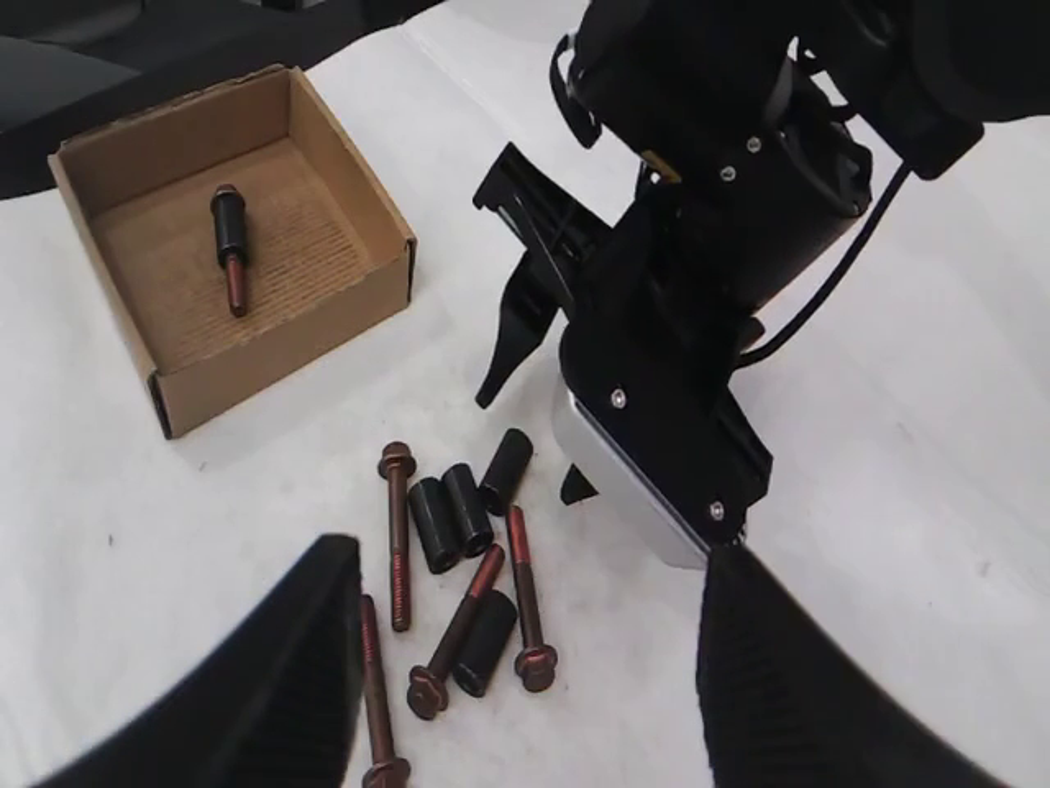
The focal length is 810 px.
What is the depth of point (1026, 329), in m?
0.418
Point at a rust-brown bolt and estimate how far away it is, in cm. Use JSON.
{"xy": [396, 463], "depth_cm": 34.5}
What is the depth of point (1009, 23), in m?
0.191
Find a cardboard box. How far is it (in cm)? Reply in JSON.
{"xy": [333, 247], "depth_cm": 40.7}
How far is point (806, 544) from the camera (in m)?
0.347
